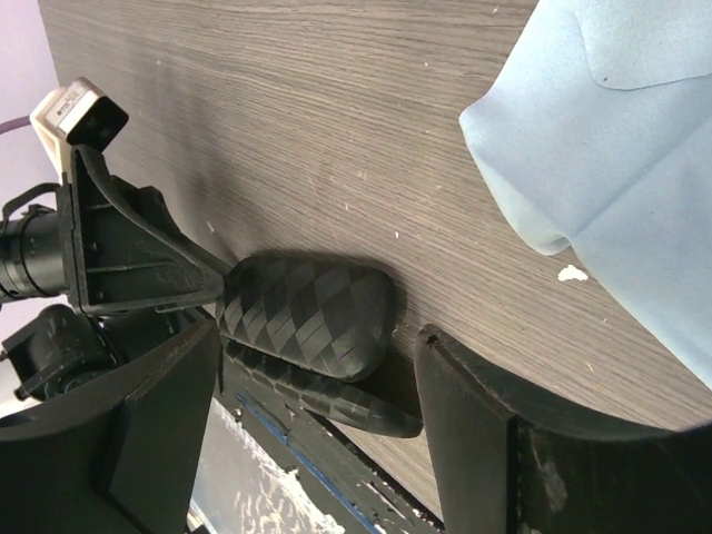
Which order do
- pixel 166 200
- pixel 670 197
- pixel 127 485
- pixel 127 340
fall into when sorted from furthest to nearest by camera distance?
pixel 127 340
pixel 166 200
pixel 670 197
pixel 127 485

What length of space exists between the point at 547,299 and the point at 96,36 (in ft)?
1.42

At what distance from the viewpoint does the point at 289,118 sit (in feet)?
0.86

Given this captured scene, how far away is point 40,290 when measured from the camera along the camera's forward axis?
0.30 meters

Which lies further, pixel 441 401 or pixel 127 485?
pixel 441 401

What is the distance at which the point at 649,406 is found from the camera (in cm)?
17.7

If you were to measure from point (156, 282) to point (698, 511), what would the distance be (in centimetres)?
27.6

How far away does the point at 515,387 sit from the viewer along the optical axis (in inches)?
3.70

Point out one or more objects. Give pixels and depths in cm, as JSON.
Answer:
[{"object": "light-blue cloth", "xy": [635, 168], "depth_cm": 14.3}]

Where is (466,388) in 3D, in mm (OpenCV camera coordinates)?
(22, 25, 99)

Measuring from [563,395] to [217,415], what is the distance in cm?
42.1

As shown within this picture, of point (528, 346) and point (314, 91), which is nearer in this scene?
point (528, 346)

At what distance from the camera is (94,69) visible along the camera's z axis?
1.441 feet

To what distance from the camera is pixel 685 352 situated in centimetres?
15.3

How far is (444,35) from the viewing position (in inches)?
7.14

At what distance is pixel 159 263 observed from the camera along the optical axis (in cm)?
27.8

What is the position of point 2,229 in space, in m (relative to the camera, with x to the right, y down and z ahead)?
(-0.229, -0.024, 0.295)

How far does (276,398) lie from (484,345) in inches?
9.13
